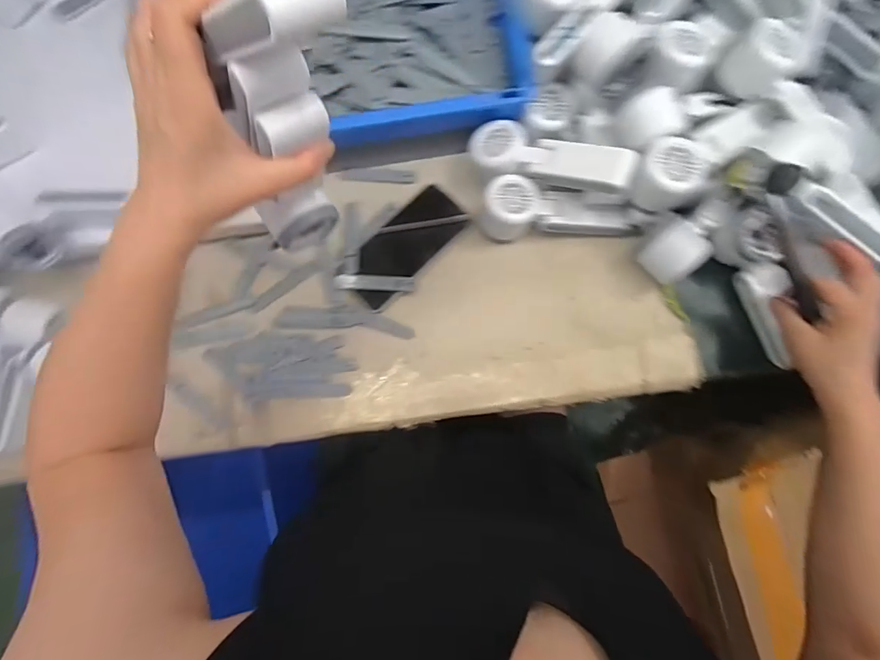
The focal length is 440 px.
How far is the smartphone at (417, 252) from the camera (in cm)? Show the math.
Edges: (356, 292), (453, 200)
Actual size parallel to the image plane ≈ 15.4 cm
Apparent size = √((453 - 356)² + (292 - 200)²) = 134 px
Distance from the camera = focal length · actual size / apparent size = 440 · 15.4 / 134 = 50.6 cm
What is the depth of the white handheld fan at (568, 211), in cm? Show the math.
Edges: (478, 219), (628, 211)
Actual size parallel to the image plane ≈ 16.4 cm
Apparent size = √((628 - 478)² + (219 - 211)²) = 150 px
Distance from the camera = focal length · actual size / apparent size = 440 · 16.4 / 150 = 48.1 cm
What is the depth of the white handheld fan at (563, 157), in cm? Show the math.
Edges: (468, 141), (635, 171)
Actual size parallel to the image plane ≈ 17.7 cm
Apparent size = √((635 - 468)² + (171 - 141)²) = 170 px
Distance from the camera = focal length · actual size / apparent size = 440 · 17.7 / 170 = 45.8 cm
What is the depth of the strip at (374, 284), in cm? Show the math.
Edges: (334, 280), (414, 284)
Actual size parallel to the image plane ≈ 9.2 cm
Apparent size = √((414 - 334)² + (284 - 280)²) = 80 px
Distance from the camera = focal length · actual size / apparent size = 440 · 9.2 / 80 = 50.6 cm
